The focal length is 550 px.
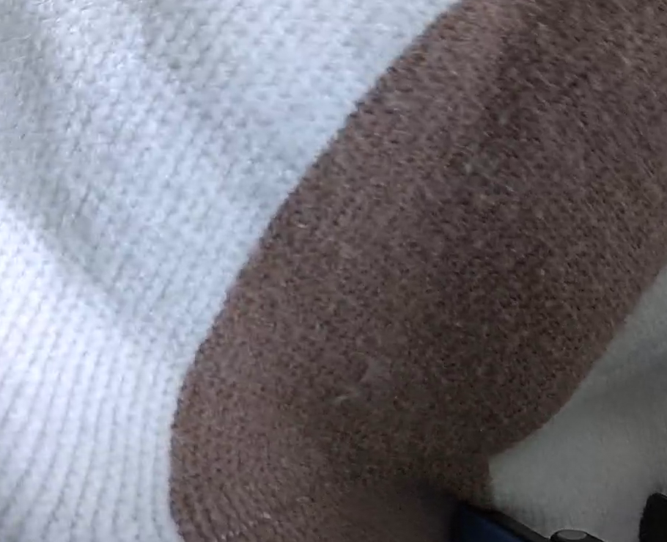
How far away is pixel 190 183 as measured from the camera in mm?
82

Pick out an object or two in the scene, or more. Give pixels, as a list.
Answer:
- knitted sweater (254, 229)

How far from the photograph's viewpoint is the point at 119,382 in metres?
0.08

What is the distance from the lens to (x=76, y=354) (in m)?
0.08

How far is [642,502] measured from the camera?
12.8cm

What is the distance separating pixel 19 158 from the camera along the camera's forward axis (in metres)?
0.08

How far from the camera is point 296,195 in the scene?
86 millimetres

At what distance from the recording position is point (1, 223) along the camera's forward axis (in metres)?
0.07

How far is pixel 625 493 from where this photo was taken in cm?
12.7
